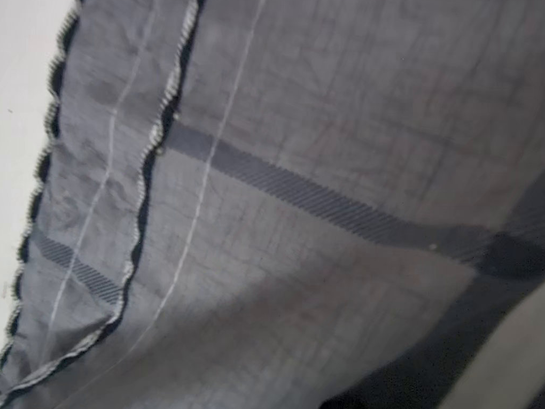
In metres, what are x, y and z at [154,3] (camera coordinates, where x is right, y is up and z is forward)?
(-0.034, 0.056, 0.118)

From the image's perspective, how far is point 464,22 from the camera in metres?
0.074

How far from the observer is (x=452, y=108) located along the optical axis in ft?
0.256

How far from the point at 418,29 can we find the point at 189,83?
6.5cm

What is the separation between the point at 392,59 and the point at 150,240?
0.291 ft

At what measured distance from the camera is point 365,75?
0.086m

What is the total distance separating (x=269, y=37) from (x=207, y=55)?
2.0cm

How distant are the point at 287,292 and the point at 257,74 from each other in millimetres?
56

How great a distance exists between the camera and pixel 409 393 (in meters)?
0.084

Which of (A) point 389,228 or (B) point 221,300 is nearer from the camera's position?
(A) point 389,228

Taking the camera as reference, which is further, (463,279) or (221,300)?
(221,300)

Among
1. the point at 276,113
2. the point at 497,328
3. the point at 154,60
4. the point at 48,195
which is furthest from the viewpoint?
the point at 48,195

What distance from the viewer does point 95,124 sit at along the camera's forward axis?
0.442 feet

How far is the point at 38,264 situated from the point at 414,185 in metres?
0.144

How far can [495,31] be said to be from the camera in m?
0.072

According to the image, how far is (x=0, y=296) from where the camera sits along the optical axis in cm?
17.6

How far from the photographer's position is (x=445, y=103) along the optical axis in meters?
0.078

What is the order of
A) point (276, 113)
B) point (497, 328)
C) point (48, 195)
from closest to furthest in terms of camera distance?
point (497, 328) → point (276, 113) → point (48, 195)

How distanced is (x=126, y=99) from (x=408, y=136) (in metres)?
0.090

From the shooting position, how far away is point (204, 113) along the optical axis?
109 millimetres

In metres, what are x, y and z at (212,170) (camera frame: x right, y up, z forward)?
(-0.016, 0.009, 0.109)

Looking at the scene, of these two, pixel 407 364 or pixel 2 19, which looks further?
pixel 2 19

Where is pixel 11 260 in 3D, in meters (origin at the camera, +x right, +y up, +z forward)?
(-0.106, -0.022, 0.169)
